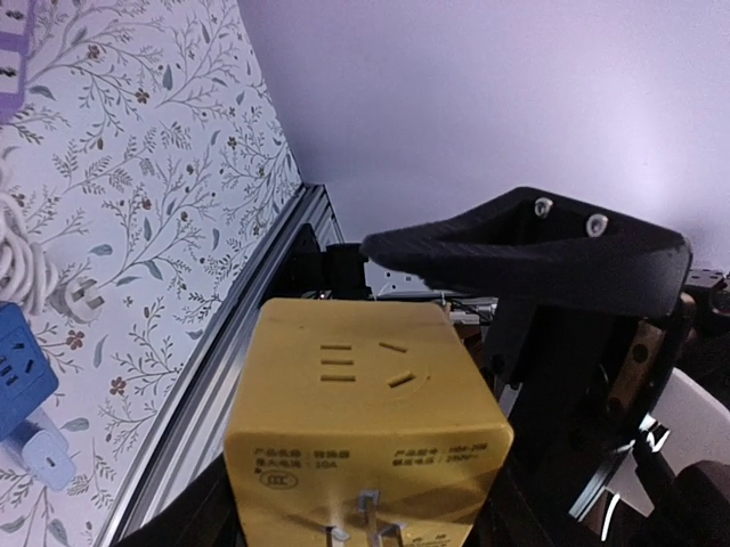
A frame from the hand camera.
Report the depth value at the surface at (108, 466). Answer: 270 millimeters
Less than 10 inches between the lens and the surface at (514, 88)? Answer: nope
